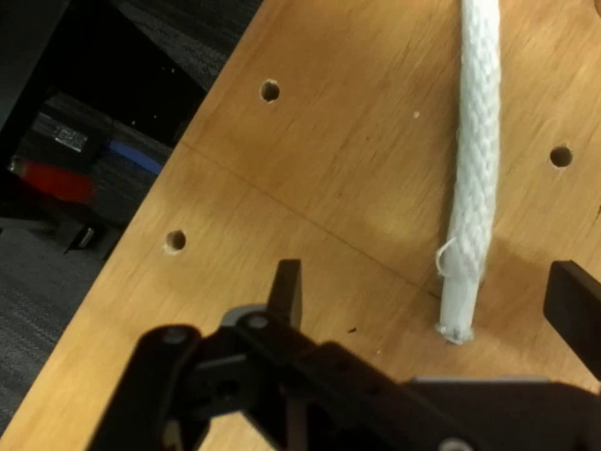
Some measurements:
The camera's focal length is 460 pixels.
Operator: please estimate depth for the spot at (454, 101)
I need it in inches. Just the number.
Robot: 7.8
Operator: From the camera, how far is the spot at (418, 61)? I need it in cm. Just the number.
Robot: 20.2
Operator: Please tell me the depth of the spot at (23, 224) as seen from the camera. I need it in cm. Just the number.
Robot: 27.3
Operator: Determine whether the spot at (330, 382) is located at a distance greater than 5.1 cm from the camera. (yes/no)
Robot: Yes
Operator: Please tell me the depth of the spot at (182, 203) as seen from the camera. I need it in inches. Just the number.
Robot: 8.6
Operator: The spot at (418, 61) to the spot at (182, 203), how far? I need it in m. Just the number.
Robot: 0.125
